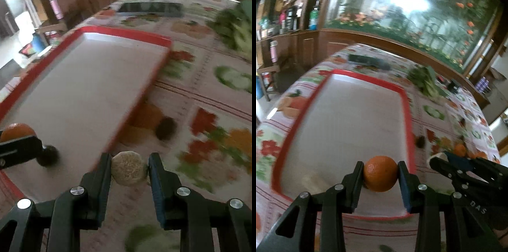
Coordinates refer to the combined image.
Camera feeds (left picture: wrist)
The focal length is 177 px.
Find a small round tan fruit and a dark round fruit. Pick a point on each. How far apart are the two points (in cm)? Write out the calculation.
Small round tan fruit: at (129, 169), depth ≈ 10.8 cm
Dark round fruit: at (49, 155), depth ≈ 17.9 cm
Difference in the image plane ≈ 8.9 cm
Depth difference = 17.9 − 10.8 = 7.1 cm
Total distance = √(difference in the image plane² + depth difference²) = √(8.9² + 7.1²) = 11.4 cm
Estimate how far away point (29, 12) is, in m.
1.624
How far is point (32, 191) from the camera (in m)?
0.172
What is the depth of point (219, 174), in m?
0.156
